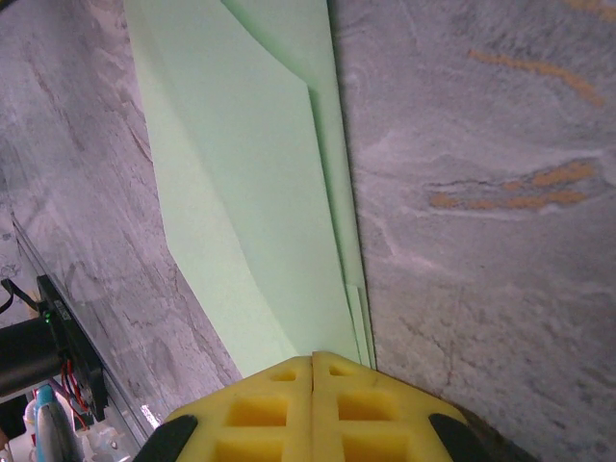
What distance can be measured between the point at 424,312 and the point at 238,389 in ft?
0.127

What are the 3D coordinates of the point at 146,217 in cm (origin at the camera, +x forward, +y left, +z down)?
(16.1, 7.0, -0.6)

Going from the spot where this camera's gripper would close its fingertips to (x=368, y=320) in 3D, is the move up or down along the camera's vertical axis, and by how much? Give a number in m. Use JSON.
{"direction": "up", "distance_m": 0.017}

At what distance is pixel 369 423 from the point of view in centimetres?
6.1

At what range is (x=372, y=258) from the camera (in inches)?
2.97

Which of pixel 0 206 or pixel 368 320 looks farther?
pixel 0 206

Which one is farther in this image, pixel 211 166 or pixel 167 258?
pixel 167 258

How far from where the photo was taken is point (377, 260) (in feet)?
0.244

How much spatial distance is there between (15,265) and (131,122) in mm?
611

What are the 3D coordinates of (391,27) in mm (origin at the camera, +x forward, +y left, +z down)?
(61, -13, -34)

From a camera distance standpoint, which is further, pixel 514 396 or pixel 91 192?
pixel 91 192

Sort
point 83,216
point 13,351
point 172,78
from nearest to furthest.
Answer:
point 172,78 < point 83,216 < point 13,351

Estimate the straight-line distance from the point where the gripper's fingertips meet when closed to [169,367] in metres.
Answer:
0.118

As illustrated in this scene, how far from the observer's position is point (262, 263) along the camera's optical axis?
0.330 ft

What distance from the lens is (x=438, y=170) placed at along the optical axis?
0.201ft

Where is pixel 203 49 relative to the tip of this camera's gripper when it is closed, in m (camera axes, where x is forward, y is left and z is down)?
(0.005, 0.029, -0.083)

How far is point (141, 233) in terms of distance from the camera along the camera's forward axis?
17.0 centimetres

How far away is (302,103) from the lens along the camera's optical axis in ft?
0.248

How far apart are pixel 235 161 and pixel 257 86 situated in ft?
0.070

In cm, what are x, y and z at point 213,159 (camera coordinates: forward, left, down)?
(10.7, 2.7, -2.1)

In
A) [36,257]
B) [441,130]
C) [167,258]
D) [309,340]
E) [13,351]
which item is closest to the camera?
[441,130]

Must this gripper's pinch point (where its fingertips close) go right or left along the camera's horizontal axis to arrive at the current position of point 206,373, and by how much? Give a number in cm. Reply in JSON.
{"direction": "left", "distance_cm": 4.3}

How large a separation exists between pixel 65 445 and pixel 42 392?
0.327 ft

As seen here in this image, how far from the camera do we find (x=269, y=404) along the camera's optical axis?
0.072m

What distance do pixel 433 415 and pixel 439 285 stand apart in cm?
2.2

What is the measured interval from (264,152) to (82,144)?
17.1 cm

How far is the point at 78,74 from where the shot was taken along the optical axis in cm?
18.7
